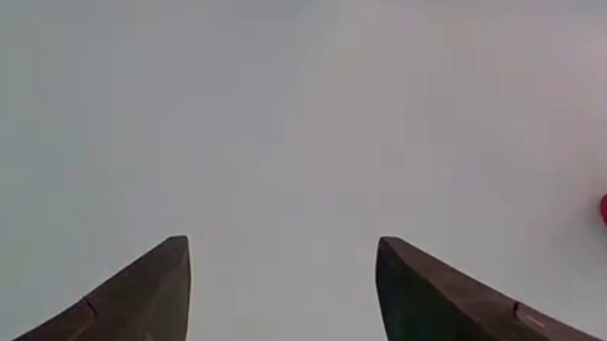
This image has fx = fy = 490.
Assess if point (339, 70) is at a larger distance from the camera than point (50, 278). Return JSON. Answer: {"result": true}
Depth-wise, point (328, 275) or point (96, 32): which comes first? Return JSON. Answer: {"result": "point (328, 275)"}
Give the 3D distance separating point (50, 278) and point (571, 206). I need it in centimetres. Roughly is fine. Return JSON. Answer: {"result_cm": 36}
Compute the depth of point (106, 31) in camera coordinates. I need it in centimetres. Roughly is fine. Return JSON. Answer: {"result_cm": 37}
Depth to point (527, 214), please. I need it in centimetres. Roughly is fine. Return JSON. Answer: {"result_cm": 37}
